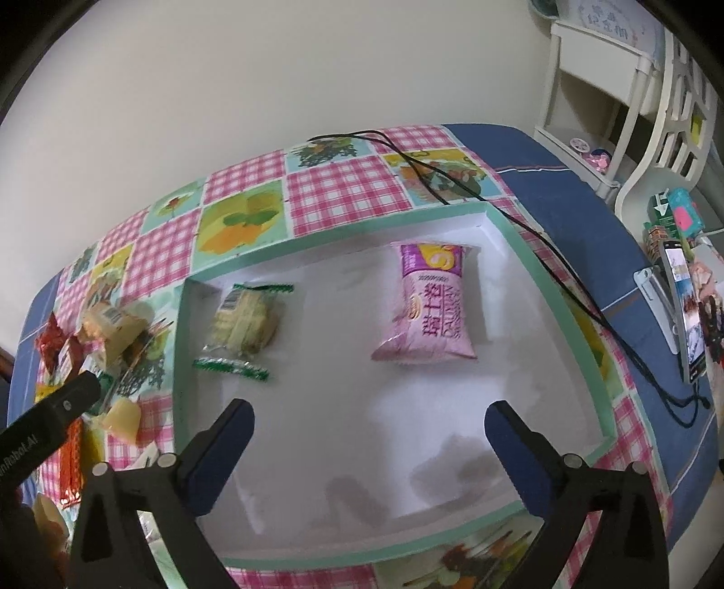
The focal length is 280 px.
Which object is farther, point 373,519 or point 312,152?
point 312,152

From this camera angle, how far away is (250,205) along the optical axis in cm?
28.6

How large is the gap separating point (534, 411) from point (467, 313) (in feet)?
0.293

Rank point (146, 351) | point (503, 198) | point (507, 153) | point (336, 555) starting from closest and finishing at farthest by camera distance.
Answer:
point (336, 555)
point (146, 351)
point (503, 198)
point (507, 153)

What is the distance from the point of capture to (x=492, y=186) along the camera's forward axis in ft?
0.913

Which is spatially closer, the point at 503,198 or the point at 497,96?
the point at 503,198

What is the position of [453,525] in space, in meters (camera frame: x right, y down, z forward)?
(0.052, 0.123, 0.127)

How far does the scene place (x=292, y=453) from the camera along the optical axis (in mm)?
162

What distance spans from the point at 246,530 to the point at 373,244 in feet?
0.812

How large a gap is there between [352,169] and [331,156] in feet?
0.163

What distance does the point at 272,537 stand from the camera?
0.437 ft

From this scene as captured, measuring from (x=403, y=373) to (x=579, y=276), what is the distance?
0.668 feet

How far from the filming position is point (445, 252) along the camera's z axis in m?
0.187

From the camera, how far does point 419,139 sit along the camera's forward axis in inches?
13.23

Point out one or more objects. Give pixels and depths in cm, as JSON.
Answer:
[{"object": "white box", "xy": [557, 290], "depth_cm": 17.4}, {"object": "pink packet", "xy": [430, 304], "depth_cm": 16.6}, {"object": "green-edged biscuit pack", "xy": [247, 320], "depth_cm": 19.0}]

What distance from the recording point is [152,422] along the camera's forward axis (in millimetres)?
177

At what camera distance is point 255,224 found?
268 mm

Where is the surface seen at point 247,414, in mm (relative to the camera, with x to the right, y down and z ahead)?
(-46, 36, 95)
